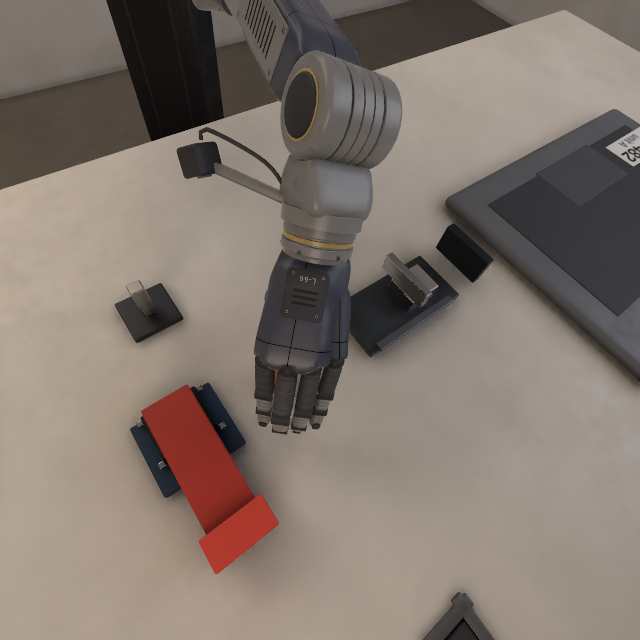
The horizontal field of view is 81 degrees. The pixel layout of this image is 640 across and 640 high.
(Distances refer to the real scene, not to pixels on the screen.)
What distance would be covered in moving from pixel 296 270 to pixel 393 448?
238 mm

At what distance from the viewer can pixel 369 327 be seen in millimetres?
469

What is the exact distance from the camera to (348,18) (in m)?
2.452

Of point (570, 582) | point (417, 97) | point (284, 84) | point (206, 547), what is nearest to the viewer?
point (284, 84)

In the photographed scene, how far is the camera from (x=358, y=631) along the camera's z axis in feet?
1.089

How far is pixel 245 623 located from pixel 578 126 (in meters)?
0.988

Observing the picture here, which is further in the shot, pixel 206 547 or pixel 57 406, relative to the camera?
pixel 57 406

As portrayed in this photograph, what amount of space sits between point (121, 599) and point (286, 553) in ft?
0.477

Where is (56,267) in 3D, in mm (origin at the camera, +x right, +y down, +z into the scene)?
(-335, -67, 475)

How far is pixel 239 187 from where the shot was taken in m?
0.577

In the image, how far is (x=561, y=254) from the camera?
55.0cm

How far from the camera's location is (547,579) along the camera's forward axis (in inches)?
14.46

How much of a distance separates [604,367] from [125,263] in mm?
644

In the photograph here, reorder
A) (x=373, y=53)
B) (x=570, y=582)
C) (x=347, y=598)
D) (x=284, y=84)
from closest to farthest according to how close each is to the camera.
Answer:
(x=284, y=84) < (x=347, y=598) < (x=570, y=582) < (x=373, y=53)

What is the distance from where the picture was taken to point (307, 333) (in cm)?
29.8

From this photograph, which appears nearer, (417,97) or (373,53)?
(417,97)

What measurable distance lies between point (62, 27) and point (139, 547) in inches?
87.71

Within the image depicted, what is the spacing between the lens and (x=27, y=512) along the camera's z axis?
0.348 metres

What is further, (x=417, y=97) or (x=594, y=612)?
(x=417, y=97)

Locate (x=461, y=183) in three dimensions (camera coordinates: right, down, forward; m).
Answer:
(0.242, -0.233, 0.638)

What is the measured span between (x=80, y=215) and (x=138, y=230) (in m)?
0.084

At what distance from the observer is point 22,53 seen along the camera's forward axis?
5.394ft

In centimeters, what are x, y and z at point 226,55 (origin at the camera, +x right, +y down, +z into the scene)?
(-52.3, -147.9, 208.9)
